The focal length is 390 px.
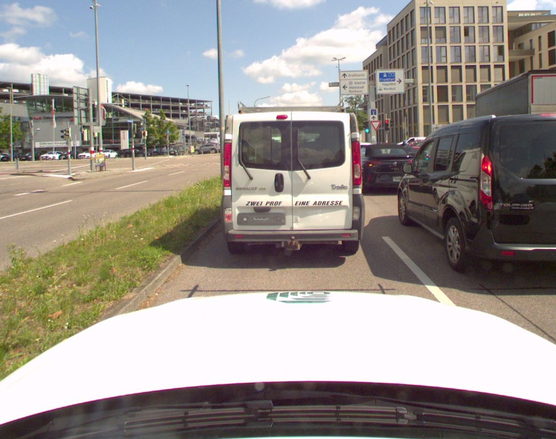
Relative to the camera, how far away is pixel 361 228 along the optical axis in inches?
199

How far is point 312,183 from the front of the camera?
4995mm

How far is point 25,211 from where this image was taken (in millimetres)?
10832

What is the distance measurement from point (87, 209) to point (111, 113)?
70753 mm

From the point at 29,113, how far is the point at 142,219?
266 feet

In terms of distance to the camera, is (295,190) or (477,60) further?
(477,60)

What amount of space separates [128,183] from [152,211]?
10408 millimetres

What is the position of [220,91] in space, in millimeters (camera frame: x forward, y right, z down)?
(12637, -1916, -4220)

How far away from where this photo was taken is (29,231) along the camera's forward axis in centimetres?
785

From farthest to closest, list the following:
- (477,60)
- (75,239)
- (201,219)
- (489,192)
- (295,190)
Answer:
(477,60), (201,219), (75,239), (295,190), (489,192)

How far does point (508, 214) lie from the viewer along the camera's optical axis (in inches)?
157

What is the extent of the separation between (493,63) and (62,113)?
79790mm

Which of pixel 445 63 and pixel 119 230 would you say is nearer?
pixel 119 230

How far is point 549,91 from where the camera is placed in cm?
1140

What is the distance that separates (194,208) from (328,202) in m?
3.72

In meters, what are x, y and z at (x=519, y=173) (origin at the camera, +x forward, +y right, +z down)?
(3.97, 2.53, -0.47)

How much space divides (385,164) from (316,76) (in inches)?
706

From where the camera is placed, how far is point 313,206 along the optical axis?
197 inches

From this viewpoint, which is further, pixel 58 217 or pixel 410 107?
pixel 410 107

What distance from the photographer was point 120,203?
11086mm

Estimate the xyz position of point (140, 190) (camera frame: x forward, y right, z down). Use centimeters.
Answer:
(1445, -495, -110)

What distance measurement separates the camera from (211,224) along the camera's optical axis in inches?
285

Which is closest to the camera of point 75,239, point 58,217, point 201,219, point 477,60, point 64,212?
point 75,239
